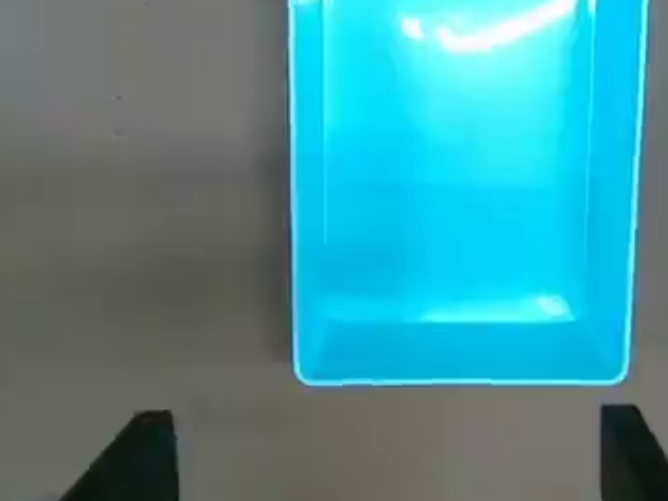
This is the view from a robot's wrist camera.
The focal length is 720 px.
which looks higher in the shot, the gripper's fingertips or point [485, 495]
the gripper's fingertips
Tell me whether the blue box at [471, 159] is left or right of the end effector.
right
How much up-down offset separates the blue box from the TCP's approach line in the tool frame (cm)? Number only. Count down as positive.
-0.4
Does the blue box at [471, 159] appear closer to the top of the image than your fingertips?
yes
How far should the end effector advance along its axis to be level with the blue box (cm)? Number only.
43.9
